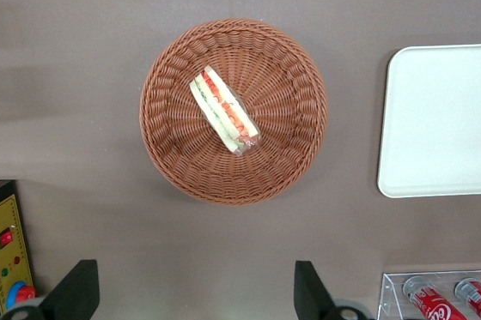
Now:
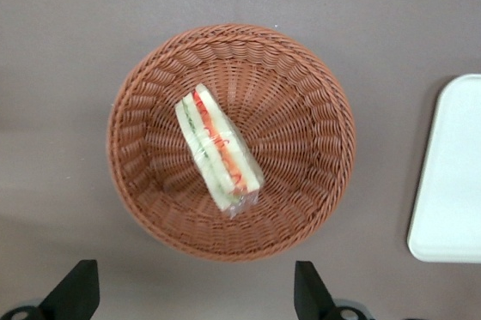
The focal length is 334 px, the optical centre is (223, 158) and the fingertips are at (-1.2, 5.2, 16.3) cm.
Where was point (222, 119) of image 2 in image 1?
[226, 89]
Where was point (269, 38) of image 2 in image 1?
[256, 27]
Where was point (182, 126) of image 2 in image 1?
[196, 97]
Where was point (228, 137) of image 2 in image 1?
[231, 101]
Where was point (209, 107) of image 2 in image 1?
[216, 82]
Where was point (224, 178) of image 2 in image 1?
[231, 128]
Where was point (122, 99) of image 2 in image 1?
[150, 80]
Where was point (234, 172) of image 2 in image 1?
[238, 124]
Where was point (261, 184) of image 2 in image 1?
[259, 137]
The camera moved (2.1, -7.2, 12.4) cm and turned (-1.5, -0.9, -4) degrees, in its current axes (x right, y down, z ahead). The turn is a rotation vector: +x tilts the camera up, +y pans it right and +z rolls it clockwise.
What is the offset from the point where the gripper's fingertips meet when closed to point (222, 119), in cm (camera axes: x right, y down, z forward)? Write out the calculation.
Match in image 1: (226, 89)
Lens distortion: small
Corrected for the turn = (226, 89) rotated by (1.5, 0.9, 4) degrees = (236, 80)
Parallax in y = 80 − 119 = -39 px
Pixels from centre = 80 − 158 = -78 px
Depth = (focal length × move down − pixels from centre × move ahead) / parallax = (334 × (-7.2) − (-78) × 12.4) / (-39) = (-2404.8 − (-967.2)) / (-39) = -1437.6 / (-39) = 36.9 cm
Right of the camera = (x − centre x) × depth / focal length = (222 − 223) × 36.9 / 334 = -0.1 cm
Down from the camera = (y − centre y) × depth / focal length = (119 − 158) × 36.9 / 334 = -4.3 cm
Offset = (right, down, depth) − fingertips = (-0.1, -4.3, 36.9) − (-1.2, 5.2, 16.3) = (1.1, -9.5, 20.6) cm
Between the fingers? no
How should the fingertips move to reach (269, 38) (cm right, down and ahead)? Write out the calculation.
Match in image 1: (256, 27)
Lens distortion: small
Corrected for the turn = (256, 27) rotated by (1.5, 0.9, 4) degrees = (271, 19)
Parallax in y = 19 − 38 = -19 px
Pixels from centre = 19 − 158 = -139 px
Depth = (focal length × move down − pixels from centre × move ahead) / parallax = (334 × (-7.2) − (-139) × 12.4) / (-19) = (-2404.8 − (-1723.6)) / (-19) = -681.2 / (-19) = 35.9 cm
Right of the camera = (x − centre x) × depth / focal length = (269 − 223) × 35.9 / 334 = 4.9 cm
Down from the camera = (y − centre y) × depth / focal length = (38 − 158) × 35.9 / 334 = -12.9 cm
Offset = (right, down, depth) − fingertips = (4.9, -12.9, 35.9) − (-1.2, 5.2, 16.3) = (6.1, -18.1, 19.6) cm
Between the fingers? no
